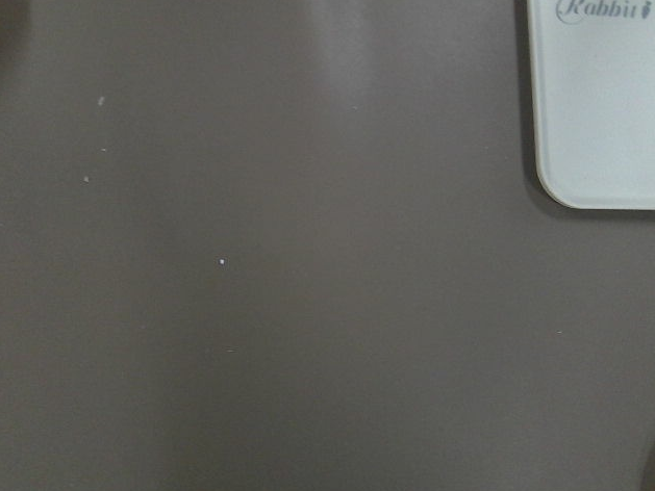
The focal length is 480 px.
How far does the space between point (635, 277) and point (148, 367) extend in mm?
382

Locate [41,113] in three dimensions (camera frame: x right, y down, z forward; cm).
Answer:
(-21.0, -9.7, 35.6)

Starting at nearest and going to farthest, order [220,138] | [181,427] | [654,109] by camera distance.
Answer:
[181,427] → [220,138] → [654,109]

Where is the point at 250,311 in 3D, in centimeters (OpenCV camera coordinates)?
(-5.7, 4.9, 35.6)

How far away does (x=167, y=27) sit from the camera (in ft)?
1.215

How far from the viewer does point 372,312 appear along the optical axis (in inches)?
14.30

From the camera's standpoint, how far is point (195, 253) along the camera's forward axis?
356mm

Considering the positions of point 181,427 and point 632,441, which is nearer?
point 181,427

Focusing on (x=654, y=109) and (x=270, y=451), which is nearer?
(x=270, y=451)

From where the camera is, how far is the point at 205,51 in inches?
14.62

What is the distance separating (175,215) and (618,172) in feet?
1.134

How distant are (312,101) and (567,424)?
0.317 metres

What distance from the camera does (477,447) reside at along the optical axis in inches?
14.18

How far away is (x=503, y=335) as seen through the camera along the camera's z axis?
370 millimetres

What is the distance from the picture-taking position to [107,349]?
0.344m

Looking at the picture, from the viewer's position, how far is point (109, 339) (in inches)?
13.58

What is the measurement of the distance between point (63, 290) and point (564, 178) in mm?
384

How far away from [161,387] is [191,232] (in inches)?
4.44

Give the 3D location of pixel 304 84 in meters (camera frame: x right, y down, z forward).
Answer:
(-0.018, -0.124, 0.375)

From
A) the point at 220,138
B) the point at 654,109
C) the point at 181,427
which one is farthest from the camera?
the point at 654,109

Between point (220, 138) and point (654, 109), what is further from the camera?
point (654, 109)

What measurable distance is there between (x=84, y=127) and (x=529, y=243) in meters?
0.349

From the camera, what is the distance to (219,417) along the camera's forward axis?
34.7 centimetres
